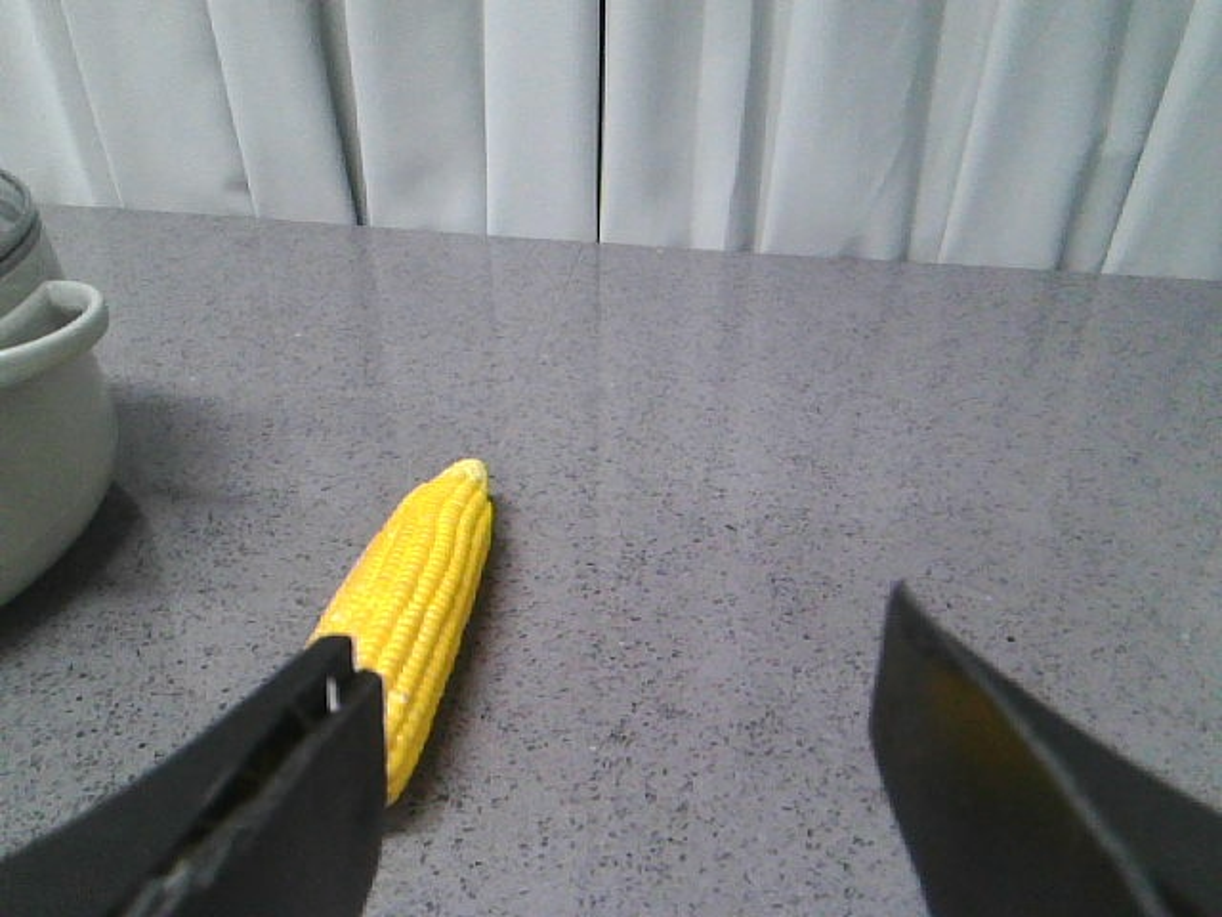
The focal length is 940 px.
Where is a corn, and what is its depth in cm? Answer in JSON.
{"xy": [405, 600], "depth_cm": 33.1}
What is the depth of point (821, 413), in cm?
54.0
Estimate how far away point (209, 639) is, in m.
0.376
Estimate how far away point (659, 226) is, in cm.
75.2
